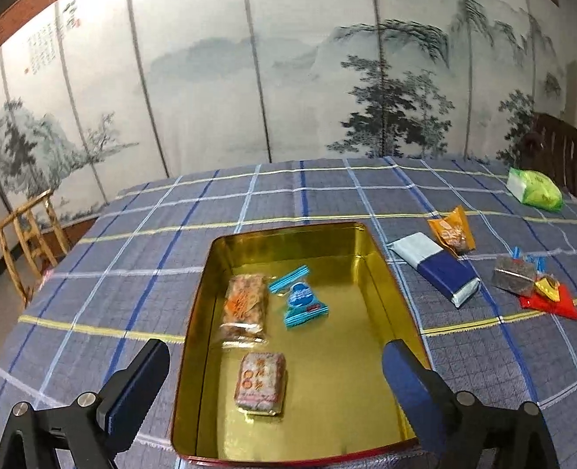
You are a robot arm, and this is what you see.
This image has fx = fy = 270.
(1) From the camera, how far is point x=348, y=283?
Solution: 29.1 cm
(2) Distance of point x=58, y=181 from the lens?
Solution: 118.8 cm
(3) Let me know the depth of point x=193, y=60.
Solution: 90.7 cm
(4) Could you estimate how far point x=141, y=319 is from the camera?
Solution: 27.0 cm
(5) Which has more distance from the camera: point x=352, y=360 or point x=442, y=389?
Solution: point x=352, y=360
